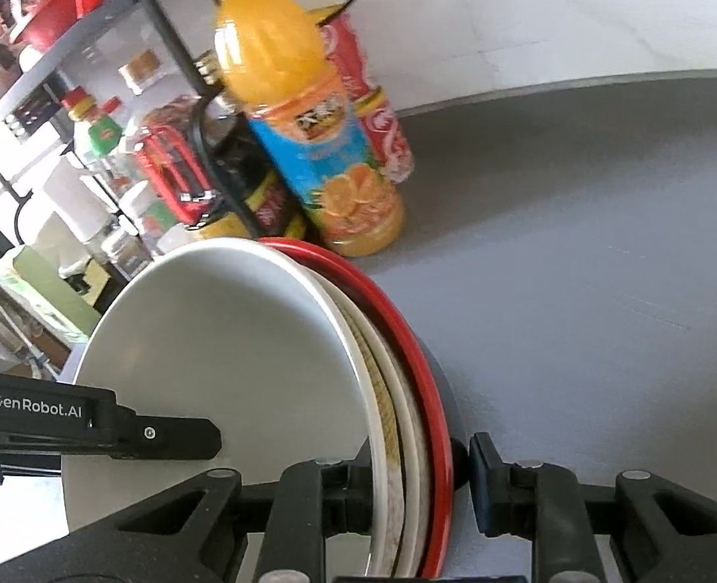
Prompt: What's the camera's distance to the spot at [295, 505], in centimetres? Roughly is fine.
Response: It's about 8 cm away.

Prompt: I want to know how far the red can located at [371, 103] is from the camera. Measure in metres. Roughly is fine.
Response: About 0.47 m from the camera.

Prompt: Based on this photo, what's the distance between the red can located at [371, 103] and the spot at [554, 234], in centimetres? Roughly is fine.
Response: It comes to 23 cm.

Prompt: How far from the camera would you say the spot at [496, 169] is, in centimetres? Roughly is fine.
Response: The depth is 47 cm.

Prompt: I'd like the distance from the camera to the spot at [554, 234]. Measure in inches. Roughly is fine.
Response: 15 in, roughly.

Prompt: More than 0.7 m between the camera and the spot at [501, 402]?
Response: no

